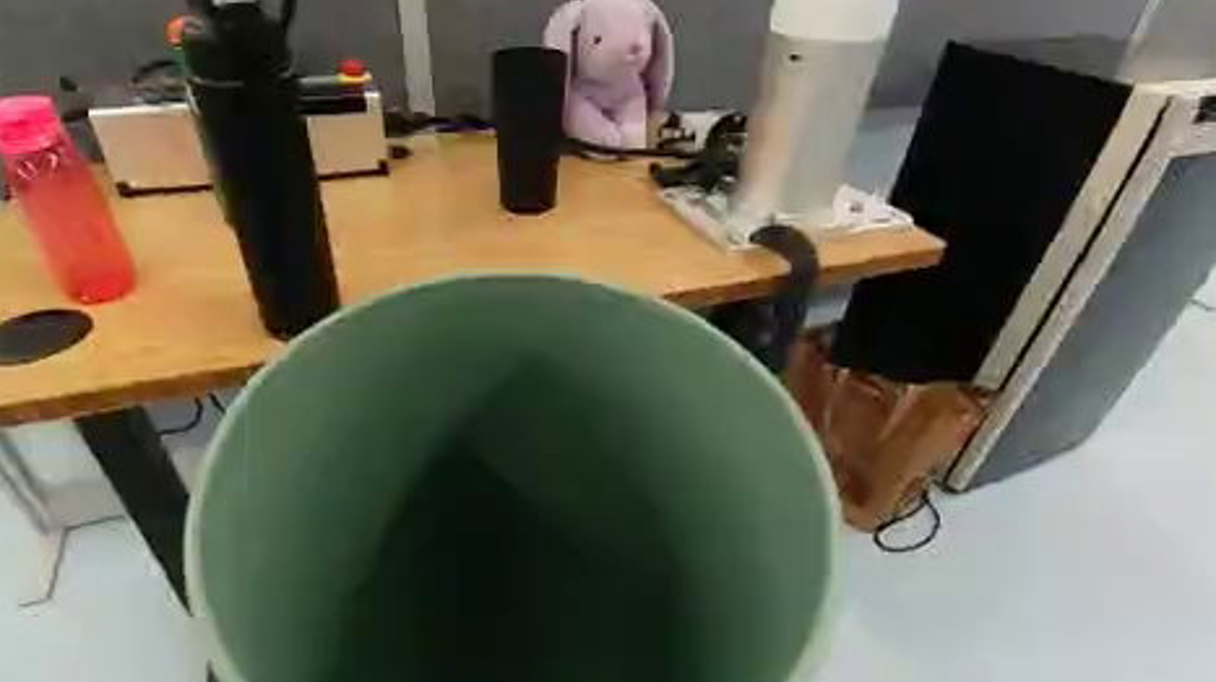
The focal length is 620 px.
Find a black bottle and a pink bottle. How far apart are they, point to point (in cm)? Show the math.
Black bottle: at (233, 45), depth ~ 38.9 cm
Pink bottle: at (48, 175), depth ~ 50.4 cm
Difference in the image plane ~ 20.7 cm
Depth difference = 50.4 - 38.9 = 11.5 cm
Straight-line distance = sqrt(difference in the image plane**2 + depth difference**2) = sqrt(20.7**2 + 11.5**2) = 23.7 cm
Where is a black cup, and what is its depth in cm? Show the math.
Pixel: (529, 76)
Opposite edges: (496, 130), (561, 130)
Apparent size = 561 - 496 = 65 px
True size ~ 7.4 cm
Depth = focal length * true size / apparent size = 620 * 7.4 / 65 = 70.6 cm
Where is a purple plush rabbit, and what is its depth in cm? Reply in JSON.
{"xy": [610, 32], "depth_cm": 82.2}
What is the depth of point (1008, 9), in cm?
126.6
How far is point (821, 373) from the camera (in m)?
1.27
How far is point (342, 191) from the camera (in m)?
0.81
